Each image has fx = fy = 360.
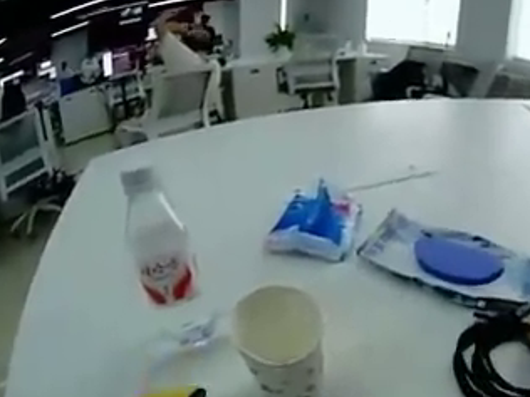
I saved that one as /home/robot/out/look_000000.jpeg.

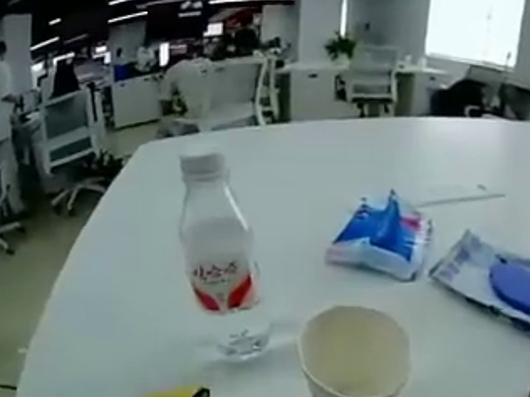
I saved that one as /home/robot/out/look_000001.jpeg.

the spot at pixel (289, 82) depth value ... 3.089 m
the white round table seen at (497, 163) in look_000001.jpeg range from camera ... 0.659 m
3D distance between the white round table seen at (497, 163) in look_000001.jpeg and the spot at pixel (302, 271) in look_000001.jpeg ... 0.560 m
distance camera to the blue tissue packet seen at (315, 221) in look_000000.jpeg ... 0.440 m
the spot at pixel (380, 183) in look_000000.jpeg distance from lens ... 0.583 m
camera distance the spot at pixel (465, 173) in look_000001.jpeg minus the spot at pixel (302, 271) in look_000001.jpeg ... 0.222 m
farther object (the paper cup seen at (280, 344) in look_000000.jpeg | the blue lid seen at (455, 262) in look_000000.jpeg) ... the blue lid
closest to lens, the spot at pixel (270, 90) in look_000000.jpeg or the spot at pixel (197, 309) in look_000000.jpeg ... the spot at pixel (197, 309) in look_000000.jpeg
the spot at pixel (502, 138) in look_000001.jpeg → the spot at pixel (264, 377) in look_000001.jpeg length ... 0.960 m
